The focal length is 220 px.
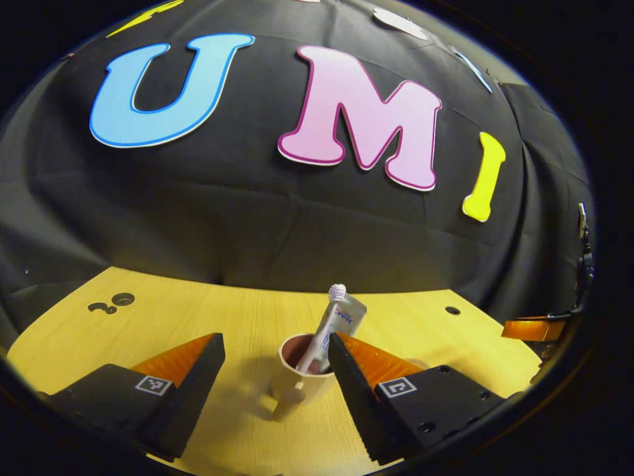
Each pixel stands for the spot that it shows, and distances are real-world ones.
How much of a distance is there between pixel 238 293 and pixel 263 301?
0.059 meters

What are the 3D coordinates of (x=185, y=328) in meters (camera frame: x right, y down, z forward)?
(-0.206, 0.169, 0.264)

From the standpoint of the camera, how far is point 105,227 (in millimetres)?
281

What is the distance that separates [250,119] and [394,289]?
1.862 ft

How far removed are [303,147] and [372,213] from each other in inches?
7.90

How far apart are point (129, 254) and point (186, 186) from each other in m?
0.237

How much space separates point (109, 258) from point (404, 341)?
2.251 ft

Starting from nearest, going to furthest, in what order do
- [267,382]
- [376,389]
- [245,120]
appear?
[376,389], [267,382], [245,120]

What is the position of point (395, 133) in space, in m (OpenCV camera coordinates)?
(0.168, -0.234, 0.361)

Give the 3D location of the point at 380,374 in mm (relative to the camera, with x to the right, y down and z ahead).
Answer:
(37, 79, 86)

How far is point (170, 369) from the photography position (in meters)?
0.069

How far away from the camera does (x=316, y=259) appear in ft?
1.465

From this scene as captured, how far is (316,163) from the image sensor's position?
0.353 m

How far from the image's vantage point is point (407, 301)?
52.2cm

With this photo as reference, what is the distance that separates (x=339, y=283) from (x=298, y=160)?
0.321m

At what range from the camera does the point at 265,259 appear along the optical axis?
16.52 inches

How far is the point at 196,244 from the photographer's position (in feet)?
1.206

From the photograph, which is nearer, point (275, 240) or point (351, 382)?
point (351, 382)

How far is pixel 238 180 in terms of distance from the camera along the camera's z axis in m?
0.333

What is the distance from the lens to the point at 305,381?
157 millimetres

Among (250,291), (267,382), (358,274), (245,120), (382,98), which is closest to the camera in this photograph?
(267,382)

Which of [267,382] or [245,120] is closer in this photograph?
[267,382]

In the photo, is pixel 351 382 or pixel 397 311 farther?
pixel 397 311
